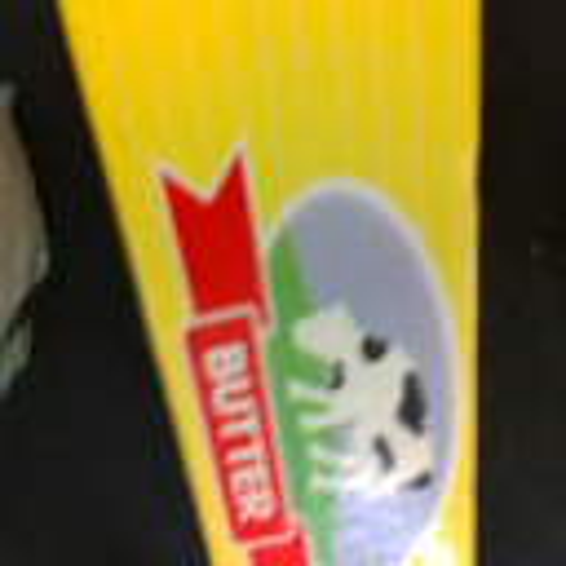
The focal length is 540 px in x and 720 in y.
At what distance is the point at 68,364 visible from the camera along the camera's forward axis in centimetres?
8.7

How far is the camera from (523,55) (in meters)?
0.070

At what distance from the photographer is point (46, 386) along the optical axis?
0.294 ft

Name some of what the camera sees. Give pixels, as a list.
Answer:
- yellow rectangular packet [289, 267]
